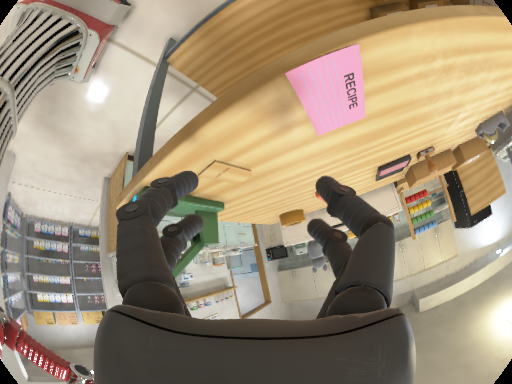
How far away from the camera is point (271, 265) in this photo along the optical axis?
3851mm

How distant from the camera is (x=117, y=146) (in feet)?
4.089

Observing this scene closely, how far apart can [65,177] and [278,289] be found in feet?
14.227

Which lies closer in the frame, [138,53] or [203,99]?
[138,53]

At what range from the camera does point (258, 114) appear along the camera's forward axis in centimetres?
18.9

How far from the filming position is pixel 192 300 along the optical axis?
5.902ft

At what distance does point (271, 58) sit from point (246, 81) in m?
0.684

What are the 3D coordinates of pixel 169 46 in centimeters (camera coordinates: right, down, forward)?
(-39.7, -66.7, 59.2)

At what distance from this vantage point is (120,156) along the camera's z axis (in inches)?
54.29

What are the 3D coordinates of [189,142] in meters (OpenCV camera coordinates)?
(-0.081, -0.060, 0.209)

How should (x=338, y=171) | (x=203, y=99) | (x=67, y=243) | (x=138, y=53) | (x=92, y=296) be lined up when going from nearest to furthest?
(x=338, y=171) → (x=138, y=53) → (x=203, y=99) → (x=67, y=243) → (x=92, y=296)

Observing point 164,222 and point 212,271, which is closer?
point 164,222

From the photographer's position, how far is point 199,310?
2002 mm

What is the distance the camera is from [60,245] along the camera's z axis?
217.9 centimetres

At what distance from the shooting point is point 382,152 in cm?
34.2

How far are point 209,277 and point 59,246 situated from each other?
3489 millimetres

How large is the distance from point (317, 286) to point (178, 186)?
398.4 cm

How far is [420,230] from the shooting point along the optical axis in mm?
667

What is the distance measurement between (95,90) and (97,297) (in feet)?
14.083

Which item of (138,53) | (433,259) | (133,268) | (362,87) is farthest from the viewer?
(433,259)

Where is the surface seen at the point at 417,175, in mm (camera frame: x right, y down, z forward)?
(559, -57, 463)

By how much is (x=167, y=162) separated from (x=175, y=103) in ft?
3.530

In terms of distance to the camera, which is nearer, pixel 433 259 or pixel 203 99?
pixel 203 99
